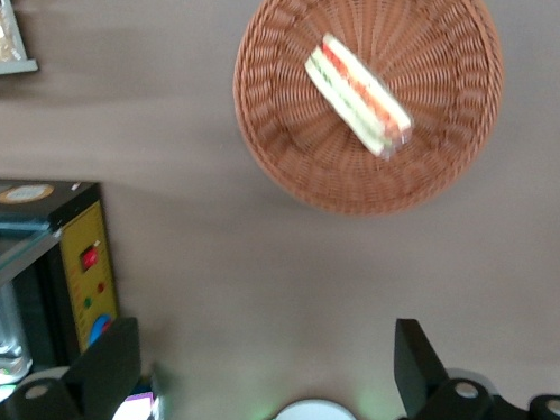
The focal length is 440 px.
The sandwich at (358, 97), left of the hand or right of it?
Right.
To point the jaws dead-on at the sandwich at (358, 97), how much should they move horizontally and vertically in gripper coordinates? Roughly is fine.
Right 7 centimetres / up 9 centimetres.
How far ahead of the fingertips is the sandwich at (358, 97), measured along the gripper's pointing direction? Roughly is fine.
30 centimetres.
